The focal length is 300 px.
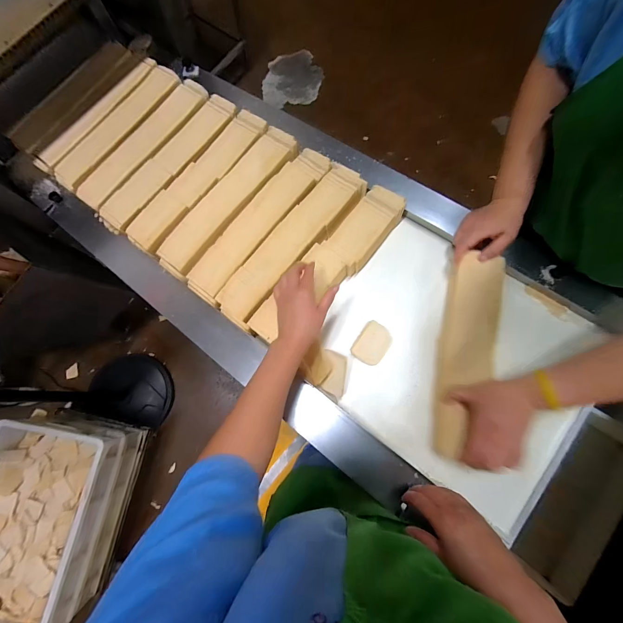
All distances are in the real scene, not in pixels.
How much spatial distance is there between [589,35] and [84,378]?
75.63 inches

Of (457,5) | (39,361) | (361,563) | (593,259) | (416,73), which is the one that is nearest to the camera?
(361,563)

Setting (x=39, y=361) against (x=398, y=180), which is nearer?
(x=398, y=180)

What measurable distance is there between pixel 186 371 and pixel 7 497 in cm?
72.4

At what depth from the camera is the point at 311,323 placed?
1.465ft

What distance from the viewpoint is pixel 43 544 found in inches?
39.76

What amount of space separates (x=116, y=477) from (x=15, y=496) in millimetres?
298

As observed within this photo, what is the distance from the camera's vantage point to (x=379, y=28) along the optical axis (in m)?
1.643

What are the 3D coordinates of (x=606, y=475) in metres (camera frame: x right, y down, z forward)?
(1.174, 0.650, 1.188)

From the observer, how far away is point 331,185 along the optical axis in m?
0.604

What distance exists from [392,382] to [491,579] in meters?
0.287

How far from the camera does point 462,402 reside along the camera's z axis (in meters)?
0.460

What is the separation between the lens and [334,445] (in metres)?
0.526

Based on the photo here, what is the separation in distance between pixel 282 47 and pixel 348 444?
2.185 metres

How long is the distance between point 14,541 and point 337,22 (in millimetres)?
2721

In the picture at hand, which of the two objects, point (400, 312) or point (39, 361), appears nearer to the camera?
point (400, 312)

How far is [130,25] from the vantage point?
825 millimetres

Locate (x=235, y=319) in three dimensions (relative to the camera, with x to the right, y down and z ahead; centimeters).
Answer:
(-14.0, 1.5, 55.0)

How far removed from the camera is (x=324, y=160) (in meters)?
0.626

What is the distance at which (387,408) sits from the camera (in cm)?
54.3

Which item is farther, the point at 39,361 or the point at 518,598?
the point at 39,361

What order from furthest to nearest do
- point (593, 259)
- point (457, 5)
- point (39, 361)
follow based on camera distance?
point (457, 5), point (39, 361), point (593, 259)

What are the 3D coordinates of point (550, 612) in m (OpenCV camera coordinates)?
(0.226, 0.284, 0.283)
